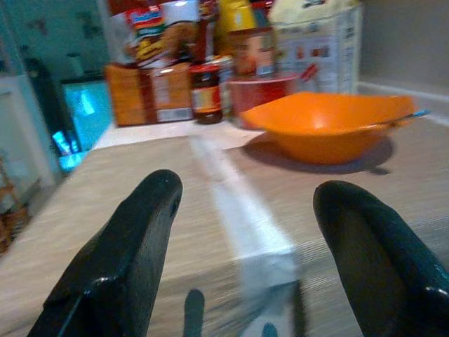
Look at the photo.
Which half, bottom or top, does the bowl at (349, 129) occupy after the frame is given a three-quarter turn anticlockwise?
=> bottom
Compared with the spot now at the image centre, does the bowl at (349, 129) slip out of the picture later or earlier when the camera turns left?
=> earlier
